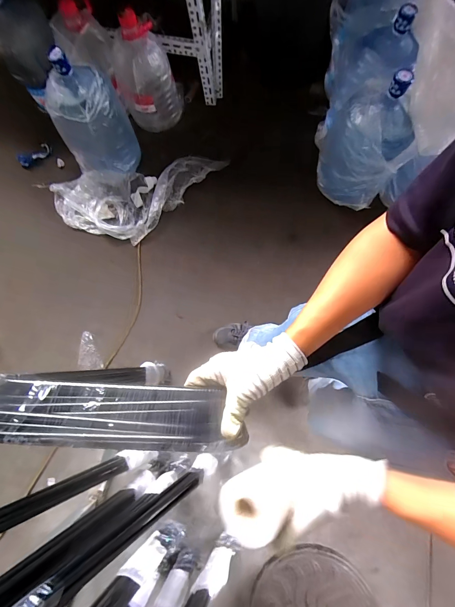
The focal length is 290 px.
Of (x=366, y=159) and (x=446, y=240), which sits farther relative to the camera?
(x=366, y=159)

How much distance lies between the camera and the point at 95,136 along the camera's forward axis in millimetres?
1122

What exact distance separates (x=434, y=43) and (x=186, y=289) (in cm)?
124.8

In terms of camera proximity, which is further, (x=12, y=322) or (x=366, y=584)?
(x=12, y=322)

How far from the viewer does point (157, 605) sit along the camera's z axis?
2.624 ft

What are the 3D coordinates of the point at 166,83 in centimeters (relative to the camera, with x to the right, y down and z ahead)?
(-26.2, -94.8, 126.0)

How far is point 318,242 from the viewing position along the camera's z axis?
143.8 cm

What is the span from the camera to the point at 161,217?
1312 millimetres

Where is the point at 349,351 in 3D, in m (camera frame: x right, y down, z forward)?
(0.186, 0.073, 0.445)

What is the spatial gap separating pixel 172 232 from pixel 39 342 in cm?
76.6

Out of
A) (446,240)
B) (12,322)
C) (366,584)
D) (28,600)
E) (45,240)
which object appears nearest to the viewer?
(446,240)

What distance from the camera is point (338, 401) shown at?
2.045 ft

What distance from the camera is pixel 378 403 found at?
404mm

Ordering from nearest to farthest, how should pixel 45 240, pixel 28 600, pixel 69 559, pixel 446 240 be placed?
1. pixel 446 240
2. pixel 28 600
3. pixel 69 559
4. pixel 45 240

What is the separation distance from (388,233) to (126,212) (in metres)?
1.24

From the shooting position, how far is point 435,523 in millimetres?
268

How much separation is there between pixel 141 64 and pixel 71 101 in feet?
1.09

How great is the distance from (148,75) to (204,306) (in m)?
0.97

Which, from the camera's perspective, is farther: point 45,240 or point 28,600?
point 45,240

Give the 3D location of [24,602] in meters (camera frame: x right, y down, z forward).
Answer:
(-0.241, 0.355, 0.347)

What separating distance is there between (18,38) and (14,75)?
0.16m

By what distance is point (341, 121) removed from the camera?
102.7 cm

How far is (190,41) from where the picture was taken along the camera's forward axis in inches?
48.72
